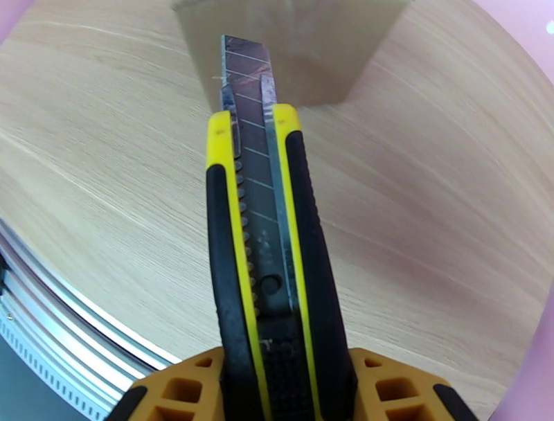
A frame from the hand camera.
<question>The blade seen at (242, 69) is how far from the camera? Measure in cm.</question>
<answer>9.2 cm</answer>
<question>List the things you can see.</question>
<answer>I can see a utility knife, orange gripper fingers, a tan box-like object, a pale wood-grain surface, some pinkish-purple areas at the edges and a silvery ridged strip at the lower left.</answer>
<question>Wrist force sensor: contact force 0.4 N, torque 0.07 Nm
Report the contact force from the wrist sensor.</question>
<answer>The contact force is 0.4 N.</answer>
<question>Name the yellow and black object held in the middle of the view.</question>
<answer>It is a utility knife with a snap-off blade.</answer>
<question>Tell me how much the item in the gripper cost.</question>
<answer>Can't tell from the photo.</answer>
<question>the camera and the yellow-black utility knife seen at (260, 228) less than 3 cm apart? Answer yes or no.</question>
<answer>no</answer>
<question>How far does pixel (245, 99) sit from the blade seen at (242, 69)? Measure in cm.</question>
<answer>1.3 cm</answer>
